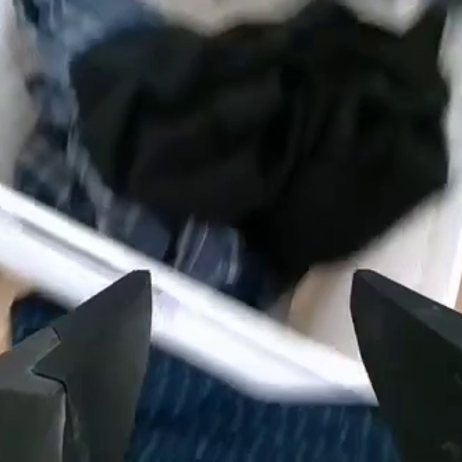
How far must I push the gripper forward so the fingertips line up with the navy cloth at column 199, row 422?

~130 millimeters

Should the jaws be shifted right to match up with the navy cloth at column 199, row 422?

no

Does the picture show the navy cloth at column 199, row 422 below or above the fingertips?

below

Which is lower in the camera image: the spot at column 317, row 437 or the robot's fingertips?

the spot at column 317, row 437

